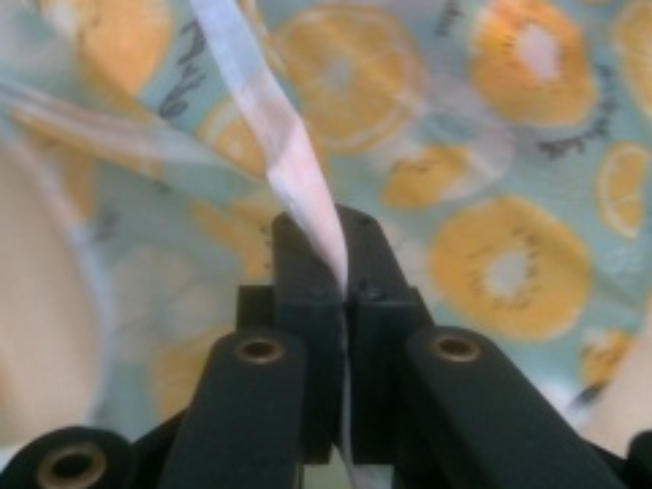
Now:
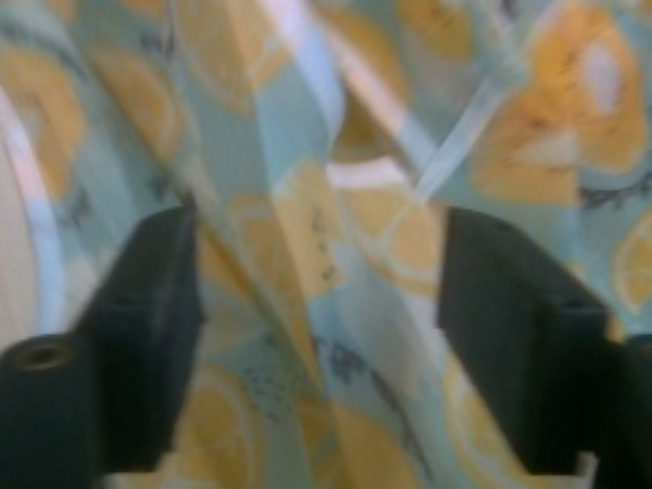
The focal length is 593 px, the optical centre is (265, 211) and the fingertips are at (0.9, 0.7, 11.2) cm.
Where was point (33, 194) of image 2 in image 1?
[68, 220]
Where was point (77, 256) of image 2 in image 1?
[117, 261]
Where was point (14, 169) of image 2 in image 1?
[49, 204]
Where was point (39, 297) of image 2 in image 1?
[90, 300]
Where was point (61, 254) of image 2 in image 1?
[100, 262]
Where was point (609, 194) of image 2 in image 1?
[568, 143]
